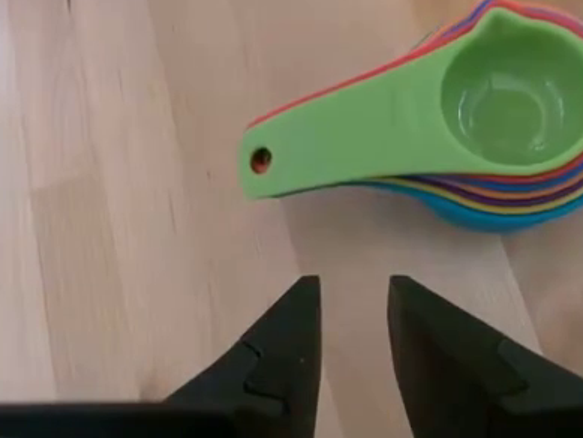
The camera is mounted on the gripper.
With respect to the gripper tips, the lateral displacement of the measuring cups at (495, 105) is 5.3 centimetres to the right.
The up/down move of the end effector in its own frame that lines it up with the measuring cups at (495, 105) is 3.3 centimetres up.
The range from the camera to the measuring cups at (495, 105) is 17.1 centimetres.
